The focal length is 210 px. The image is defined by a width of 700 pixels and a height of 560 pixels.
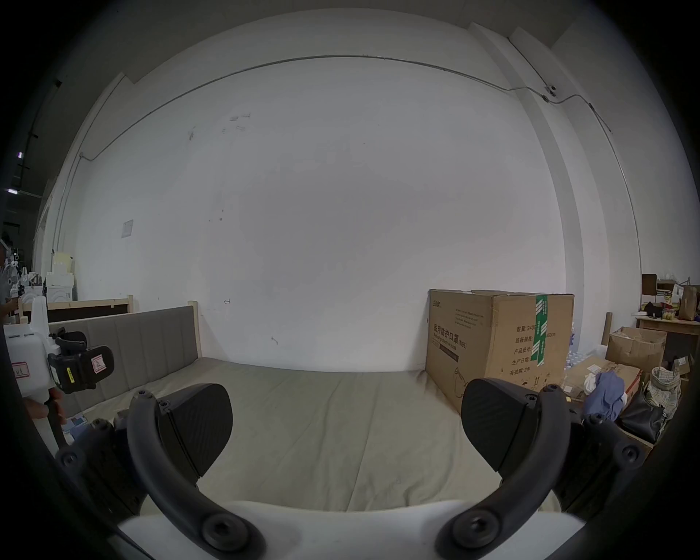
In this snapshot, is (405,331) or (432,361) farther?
(405,331)

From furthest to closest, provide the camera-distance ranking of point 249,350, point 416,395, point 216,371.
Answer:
point 249,350
point 216,371
point 416,395

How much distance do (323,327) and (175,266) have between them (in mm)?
1198

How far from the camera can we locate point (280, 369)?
1130 millimetres

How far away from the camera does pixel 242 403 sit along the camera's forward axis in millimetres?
707

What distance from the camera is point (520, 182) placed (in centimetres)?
115.5

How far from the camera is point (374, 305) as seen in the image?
117.6 cm

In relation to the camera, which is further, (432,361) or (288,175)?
(288,175)

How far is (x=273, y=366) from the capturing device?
1.167 meters

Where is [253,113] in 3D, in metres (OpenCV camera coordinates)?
(-0.782, -1.356, 1.195)

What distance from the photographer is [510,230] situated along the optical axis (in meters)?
1.161

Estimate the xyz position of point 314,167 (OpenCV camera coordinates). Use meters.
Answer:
(-0.230, -0.723, 1.183)

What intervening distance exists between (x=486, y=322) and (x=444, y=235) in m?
0.723

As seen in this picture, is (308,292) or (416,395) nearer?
(416,395)

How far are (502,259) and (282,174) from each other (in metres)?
1.571

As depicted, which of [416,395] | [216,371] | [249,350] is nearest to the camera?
[416,395]

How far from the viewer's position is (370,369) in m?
1.170

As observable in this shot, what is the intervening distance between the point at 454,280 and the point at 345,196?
0.836 meters

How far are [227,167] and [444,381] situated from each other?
6.236 feet

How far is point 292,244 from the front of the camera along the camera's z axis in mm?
1180

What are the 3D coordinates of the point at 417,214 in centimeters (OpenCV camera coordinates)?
(40.9, -40.1, 117.4)

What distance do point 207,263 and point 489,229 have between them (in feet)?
6.256

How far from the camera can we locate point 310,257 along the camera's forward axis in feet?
3.869
